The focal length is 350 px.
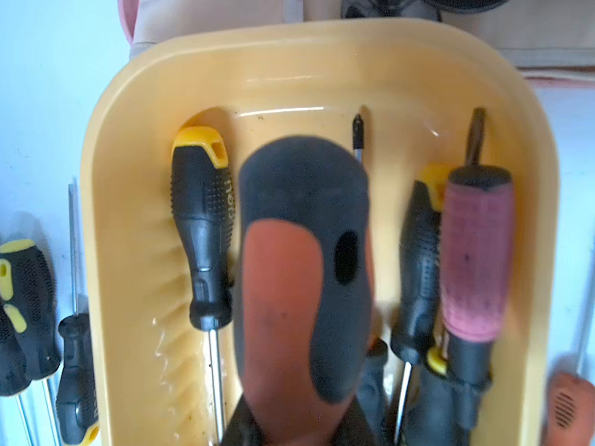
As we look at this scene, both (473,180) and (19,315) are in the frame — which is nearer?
(473,180)

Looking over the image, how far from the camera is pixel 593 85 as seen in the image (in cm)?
14.9

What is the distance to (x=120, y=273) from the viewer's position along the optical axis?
0.146 metres

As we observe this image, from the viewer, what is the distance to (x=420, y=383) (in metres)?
0.162

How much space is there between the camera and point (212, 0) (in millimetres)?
157

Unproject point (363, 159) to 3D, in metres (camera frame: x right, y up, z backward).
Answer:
(0.032, 0.030, -0.170)

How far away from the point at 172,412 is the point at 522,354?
16.3 cm

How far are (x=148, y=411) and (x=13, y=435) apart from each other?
16.9 cm

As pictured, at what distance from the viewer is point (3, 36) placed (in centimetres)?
19.9

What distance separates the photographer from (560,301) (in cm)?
16.8

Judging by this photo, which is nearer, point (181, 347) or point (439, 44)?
point (439, 44)

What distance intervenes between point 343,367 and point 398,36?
0.300 ft

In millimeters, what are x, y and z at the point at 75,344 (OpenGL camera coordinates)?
(-132, -67, -206)

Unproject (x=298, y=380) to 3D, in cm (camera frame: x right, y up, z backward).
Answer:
(0.0, -2.6, -6.4)

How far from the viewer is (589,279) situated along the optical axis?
164 millimetres

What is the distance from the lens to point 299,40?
0.110 m

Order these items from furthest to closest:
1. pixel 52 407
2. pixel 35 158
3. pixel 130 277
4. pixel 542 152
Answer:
pixel 52 407 > pixel 35 158 > pixel 130 277 > pixel 542 152

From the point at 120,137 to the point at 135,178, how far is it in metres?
0.020

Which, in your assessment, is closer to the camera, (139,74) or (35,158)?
(139,74)

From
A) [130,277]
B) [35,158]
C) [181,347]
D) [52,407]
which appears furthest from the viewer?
[52,407]

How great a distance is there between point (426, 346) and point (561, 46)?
0.133 m

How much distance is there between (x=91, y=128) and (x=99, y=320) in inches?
2.75

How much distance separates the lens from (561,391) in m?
0.166
